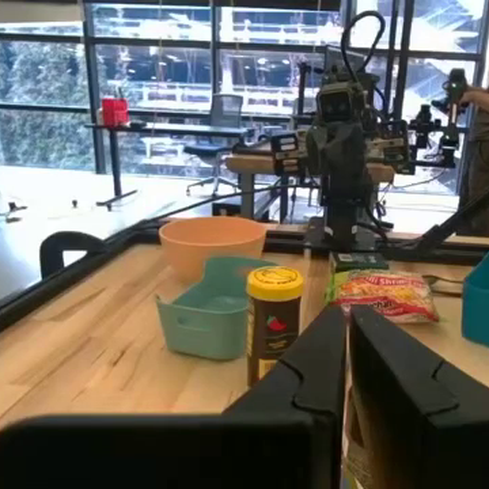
Keeping the gripper fixed, to line up with it the blue container located at (204, 319) would have to be pushed in this view to the right.
Keeping the gripper fixed, to line up with it the lid would have to be pushed in this view to the right.
